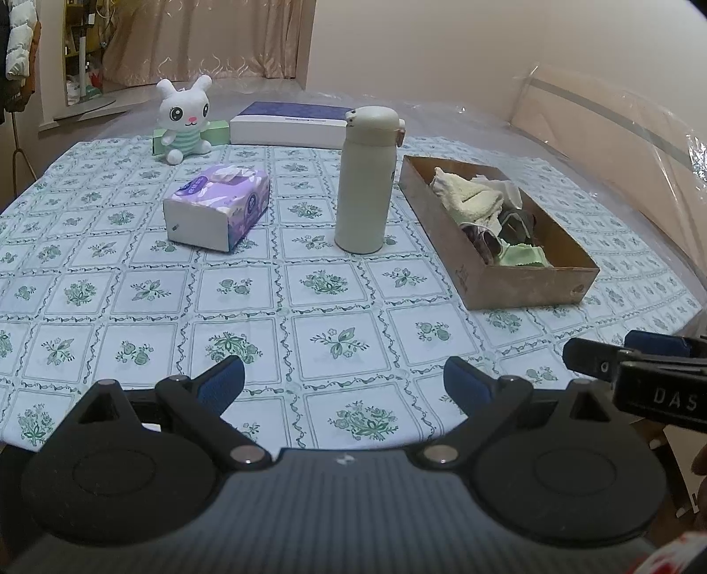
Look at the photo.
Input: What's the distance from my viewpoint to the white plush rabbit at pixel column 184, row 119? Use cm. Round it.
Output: 56 cm.
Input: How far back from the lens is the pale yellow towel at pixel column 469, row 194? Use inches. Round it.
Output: That's 19 in.
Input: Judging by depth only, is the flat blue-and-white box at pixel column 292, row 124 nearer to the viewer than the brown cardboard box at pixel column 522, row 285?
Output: No
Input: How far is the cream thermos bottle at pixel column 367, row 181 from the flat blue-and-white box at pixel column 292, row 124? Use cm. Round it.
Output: Approximately 43 cm.
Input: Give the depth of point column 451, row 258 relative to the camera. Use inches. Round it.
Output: About 16 in.
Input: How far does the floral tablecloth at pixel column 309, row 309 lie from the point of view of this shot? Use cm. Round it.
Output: Approximately 34 cm.
